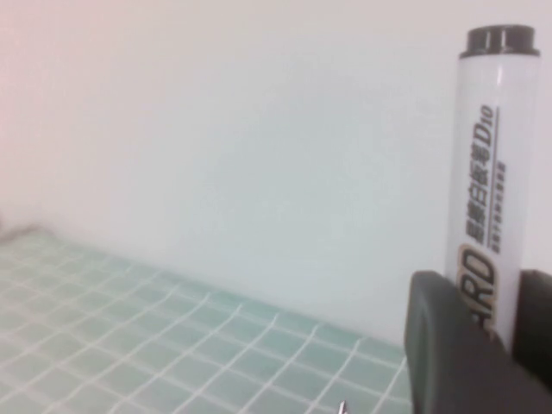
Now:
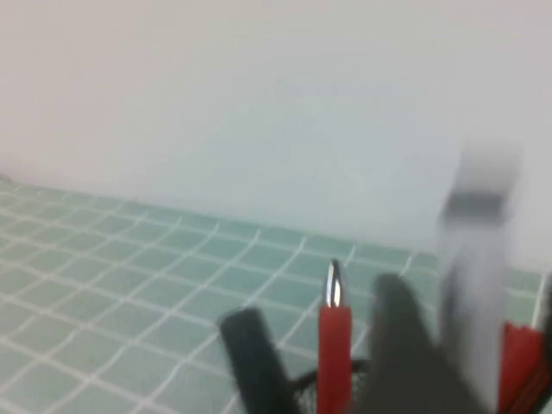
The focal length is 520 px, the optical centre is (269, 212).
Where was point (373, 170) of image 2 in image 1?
[379, 281]
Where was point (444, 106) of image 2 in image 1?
[440, 239]
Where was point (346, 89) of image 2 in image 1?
[359, 213]
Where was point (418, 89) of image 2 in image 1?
[419, 222]
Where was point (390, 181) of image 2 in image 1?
[393, 292]
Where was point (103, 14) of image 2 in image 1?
[158, 125]
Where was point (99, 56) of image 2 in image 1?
[150, 156]
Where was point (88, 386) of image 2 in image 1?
out of view
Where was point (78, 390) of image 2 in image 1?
out of view
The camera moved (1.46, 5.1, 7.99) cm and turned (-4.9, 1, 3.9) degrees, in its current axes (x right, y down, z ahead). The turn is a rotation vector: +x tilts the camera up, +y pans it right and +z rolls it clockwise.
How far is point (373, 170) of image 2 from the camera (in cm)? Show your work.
In image 1: (379, 281)
Lens distortion: small
Without the rotation = (379, 281) rotated by (4.9, -1, -3.9) degrees = (372, 229)
Shift in y = 229 - 170 = 59 px
Pixels from centre = 229 - 212 = 17 px
Depth = (focal length * move down - pixels from centre * move ahead) / shift = (520 * 5.1 - 17 * 7.99) / 59 = (2652 - 135.83) / 59 = 2516.17 / 59 = 42.6 cm
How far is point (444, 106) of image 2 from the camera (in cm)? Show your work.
In image 1: (440, 239)
Lens distortion: small
Without the rotation = (440, 239) rotated by (4.9, -1, -3.9) degrees = (430, 183)
Shift in y = 183 - 106 = 77 px
Pixels from centre = 183 - 212 = -29 px
Depth = (focal length * move down - pixels from centre * move ahead) / shift = (520 * 5.1 - (-29) * 7.99) / 77 = (2652 - (-231.71)) / 77 = 2883.71 / 77 = 37.5 cm
